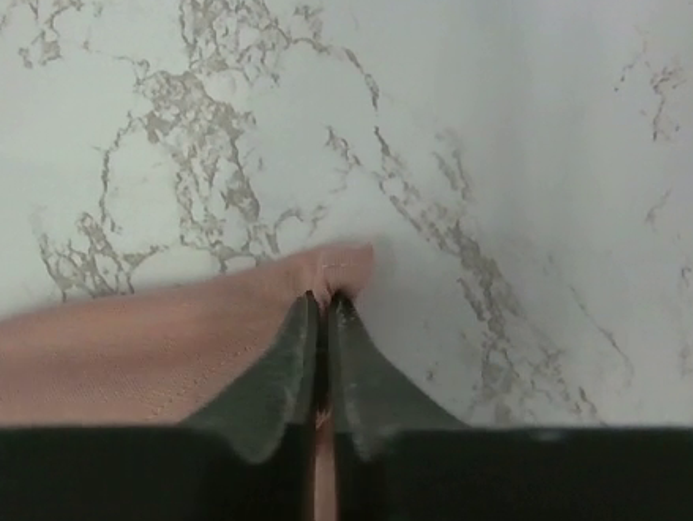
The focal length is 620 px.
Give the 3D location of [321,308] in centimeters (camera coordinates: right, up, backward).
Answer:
(-0.6, -1.2, -15.1)

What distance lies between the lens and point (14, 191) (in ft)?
0.541

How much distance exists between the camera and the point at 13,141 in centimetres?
16.5

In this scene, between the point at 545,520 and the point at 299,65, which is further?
the point at 299,65

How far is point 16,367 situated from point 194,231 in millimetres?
61

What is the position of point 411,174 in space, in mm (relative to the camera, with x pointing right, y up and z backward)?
(16, 22, -155)

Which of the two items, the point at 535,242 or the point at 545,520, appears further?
the point at 535,242

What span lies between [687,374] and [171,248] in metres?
0.131

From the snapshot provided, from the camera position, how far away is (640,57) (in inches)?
5.94

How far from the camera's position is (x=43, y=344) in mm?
162

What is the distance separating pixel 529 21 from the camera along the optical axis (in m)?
0.153

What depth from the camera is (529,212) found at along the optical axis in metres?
0.153

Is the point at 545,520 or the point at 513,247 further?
the point at 513,247

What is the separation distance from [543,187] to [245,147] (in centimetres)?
7.6

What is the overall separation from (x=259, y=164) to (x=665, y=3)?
0.109m

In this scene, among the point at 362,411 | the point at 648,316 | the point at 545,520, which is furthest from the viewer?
the point at 648,316

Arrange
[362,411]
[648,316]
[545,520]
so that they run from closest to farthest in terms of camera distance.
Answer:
[545,520], [362,411], [648,316]

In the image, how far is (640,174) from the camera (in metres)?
0.150

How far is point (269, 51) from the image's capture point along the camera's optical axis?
0.159m

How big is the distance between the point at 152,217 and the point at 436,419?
0.107 metres

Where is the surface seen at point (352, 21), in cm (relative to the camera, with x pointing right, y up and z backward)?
(0.2, 6.2, -15.7)

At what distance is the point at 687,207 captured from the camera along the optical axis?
14.9cm

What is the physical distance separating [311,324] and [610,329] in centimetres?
7.5
